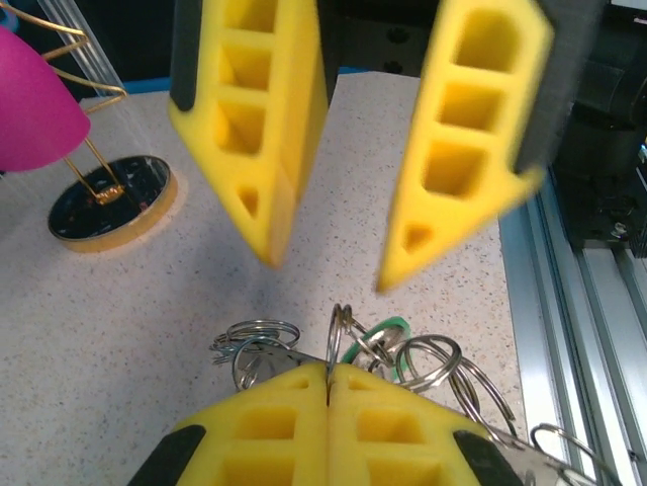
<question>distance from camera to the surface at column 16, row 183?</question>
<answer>0.579 m</answer>
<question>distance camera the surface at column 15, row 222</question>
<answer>0.514 m</answer>
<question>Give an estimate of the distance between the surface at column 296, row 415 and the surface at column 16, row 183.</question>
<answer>0.691 m</answer>
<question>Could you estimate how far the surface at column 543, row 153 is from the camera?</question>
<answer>0.071 m</answer>
